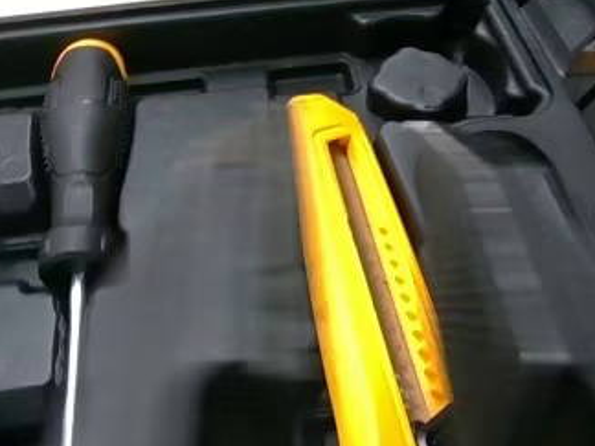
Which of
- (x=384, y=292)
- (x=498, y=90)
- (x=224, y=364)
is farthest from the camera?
(x=498, y=90)

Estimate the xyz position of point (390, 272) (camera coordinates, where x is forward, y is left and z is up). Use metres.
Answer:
(0.116, -0.015, -0.008)

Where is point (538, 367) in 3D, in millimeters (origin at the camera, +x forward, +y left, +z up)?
(74, -24, -15)

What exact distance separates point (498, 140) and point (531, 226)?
120 mm

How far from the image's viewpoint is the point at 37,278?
0.601ft

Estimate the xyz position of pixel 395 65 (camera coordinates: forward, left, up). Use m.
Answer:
(0.222, -0.030, 0.049)

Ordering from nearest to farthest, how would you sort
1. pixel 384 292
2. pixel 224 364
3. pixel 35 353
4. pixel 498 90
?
1. pixel 224 364
2. pixel 384 292
3. pixel 35 353
4. pixel 498 90

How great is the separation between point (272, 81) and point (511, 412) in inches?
6.75

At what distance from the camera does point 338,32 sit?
0.236m

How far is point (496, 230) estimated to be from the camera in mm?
77

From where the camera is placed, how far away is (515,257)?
0.077m

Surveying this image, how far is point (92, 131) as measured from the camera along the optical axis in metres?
0.196

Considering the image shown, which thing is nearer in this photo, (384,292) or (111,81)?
(384,292)

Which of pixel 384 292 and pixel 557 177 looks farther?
pixel 557 177

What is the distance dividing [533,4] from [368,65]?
55 mm

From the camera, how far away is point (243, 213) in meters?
0.075

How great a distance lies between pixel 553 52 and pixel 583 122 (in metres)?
0.026

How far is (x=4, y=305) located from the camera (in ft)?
0.552

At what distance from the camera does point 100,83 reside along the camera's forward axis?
208 millimetres

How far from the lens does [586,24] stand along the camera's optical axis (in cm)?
20.0

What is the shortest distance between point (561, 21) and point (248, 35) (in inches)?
3.78

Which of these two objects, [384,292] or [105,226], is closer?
[384,292]

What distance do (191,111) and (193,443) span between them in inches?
6.09
